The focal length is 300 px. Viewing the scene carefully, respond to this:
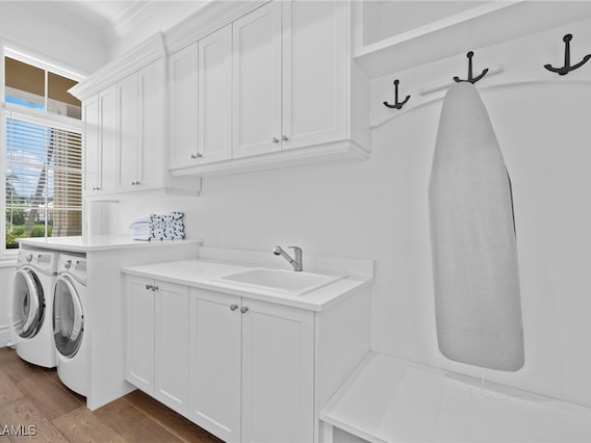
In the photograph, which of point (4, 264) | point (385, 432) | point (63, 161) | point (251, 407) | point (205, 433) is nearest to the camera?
point (385, 432)

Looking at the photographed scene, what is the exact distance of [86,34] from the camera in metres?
3.36

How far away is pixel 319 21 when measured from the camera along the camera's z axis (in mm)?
1519

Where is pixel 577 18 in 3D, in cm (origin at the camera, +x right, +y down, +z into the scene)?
(114, -82, 119)

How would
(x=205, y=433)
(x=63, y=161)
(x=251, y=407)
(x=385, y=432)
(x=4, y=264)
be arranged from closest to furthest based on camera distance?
(x=385, y=432) < (x=251, y=407) < (x=205, y=433) < (x=4, y=264) < (x=63, y=161)

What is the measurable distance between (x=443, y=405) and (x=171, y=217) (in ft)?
7.67

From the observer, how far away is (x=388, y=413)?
3.88 ft

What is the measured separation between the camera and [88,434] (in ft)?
5.40

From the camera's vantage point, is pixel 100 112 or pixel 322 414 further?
pixel 100 112

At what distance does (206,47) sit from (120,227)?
228cm

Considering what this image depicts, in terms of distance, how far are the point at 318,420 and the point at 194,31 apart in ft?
7.98

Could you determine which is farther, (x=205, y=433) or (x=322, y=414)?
(x=205, y=433)

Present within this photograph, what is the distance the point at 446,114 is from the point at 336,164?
716 mm

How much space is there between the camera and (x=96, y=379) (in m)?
1.86

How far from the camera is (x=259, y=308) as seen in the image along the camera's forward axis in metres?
1.35

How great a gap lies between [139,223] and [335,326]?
2.00 m

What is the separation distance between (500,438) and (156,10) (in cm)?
406

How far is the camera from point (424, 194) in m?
1.57

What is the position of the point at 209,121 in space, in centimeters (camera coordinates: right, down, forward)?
(-59, -69, 204)

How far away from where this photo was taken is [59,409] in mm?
1852

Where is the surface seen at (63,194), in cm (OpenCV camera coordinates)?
(-257, -30, 332)

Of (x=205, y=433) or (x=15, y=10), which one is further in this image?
(x=15, y=10)

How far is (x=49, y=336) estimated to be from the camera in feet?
7.29
